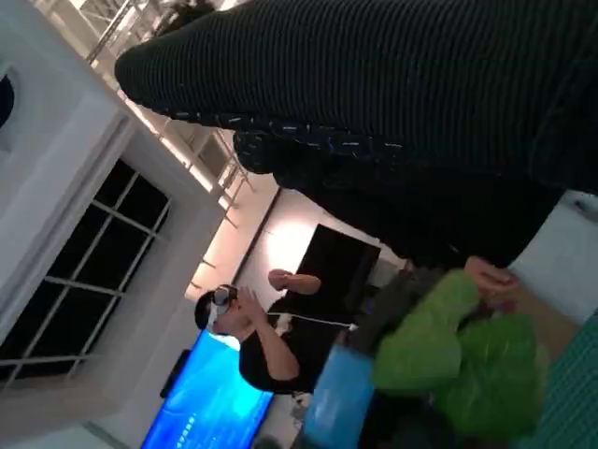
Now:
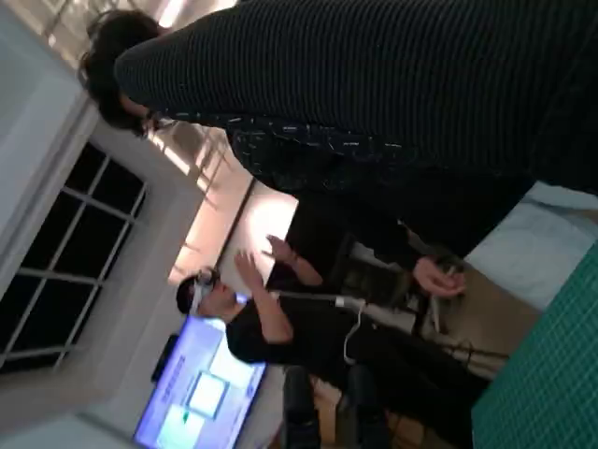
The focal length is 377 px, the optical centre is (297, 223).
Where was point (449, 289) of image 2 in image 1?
moved
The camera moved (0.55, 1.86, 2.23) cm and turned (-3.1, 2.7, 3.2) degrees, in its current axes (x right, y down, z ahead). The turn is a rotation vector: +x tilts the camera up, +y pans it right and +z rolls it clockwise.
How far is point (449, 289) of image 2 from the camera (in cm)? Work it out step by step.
In image 1: it moved, so can't triangulate
Estimated depth ≈ 80.2 cm
